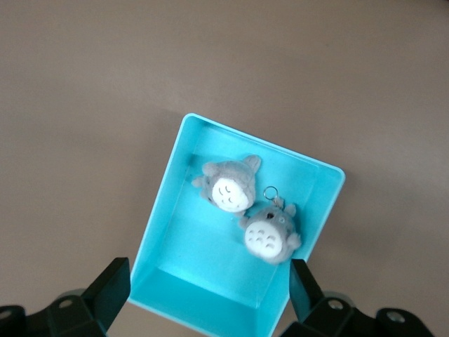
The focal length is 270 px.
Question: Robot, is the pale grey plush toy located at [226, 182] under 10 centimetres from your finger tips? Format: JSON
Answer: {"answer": false}

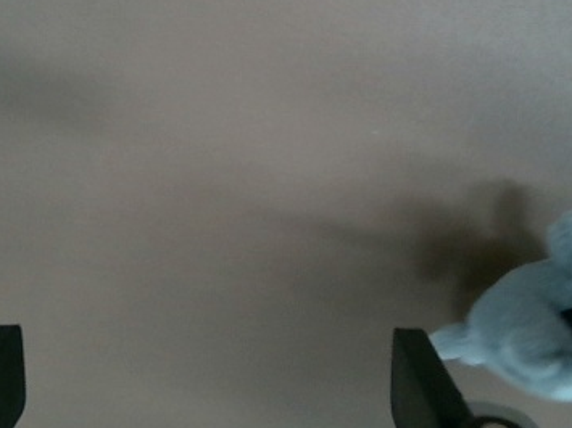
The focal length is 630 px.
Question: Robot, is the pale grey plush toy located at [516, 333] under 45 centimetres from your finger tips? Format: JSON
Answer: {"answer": true}

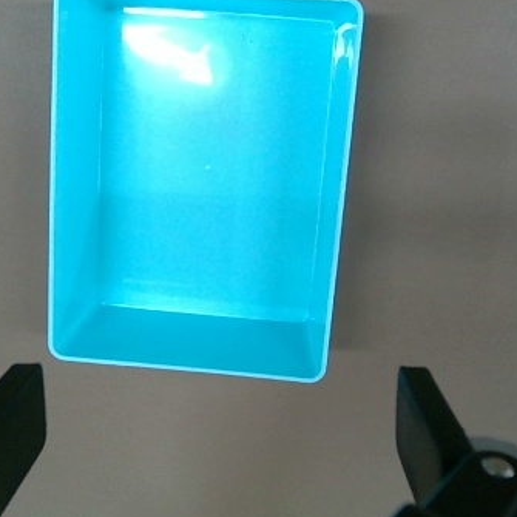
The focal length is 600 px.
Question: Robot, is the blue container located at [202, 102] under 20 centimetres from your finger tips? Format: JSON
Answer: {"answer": false}

